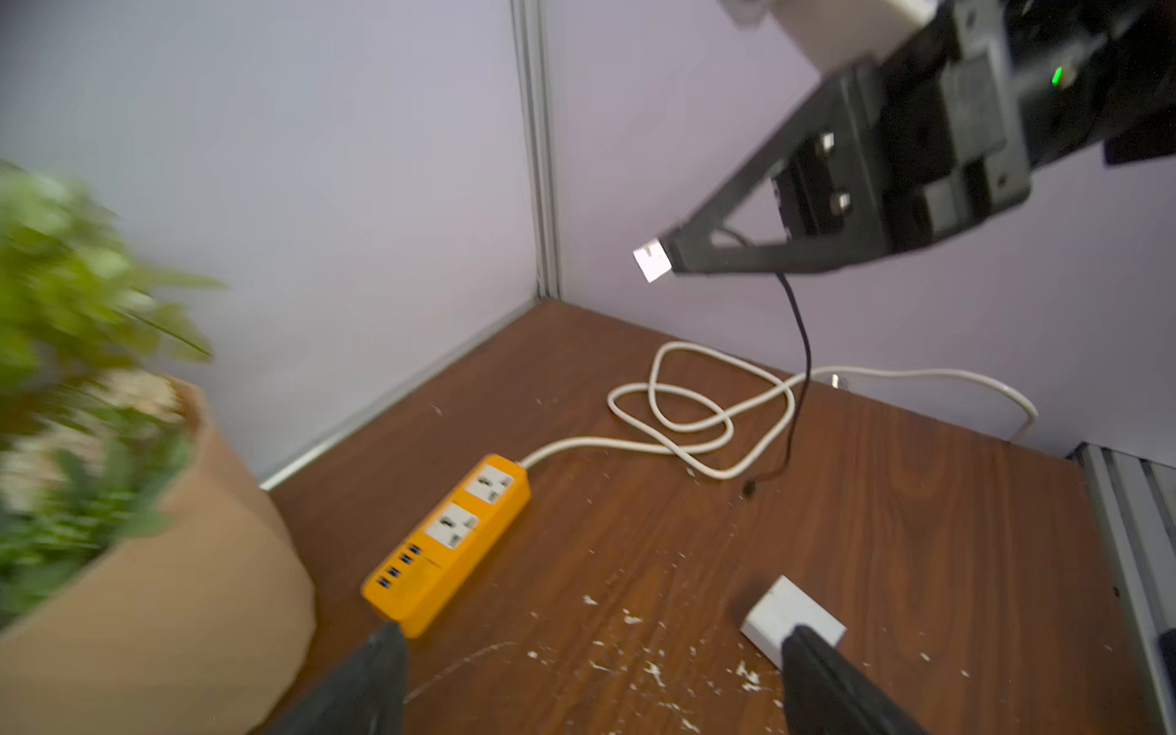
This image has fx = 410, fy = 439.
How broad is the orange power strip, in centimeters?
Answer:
That'd be about 5.8 cm.
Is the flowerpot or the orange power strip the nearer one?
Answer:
The flowerpot, I think.
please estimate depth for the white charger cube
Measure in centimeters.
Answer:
The camera is 30.7 cm from the white charger cube.
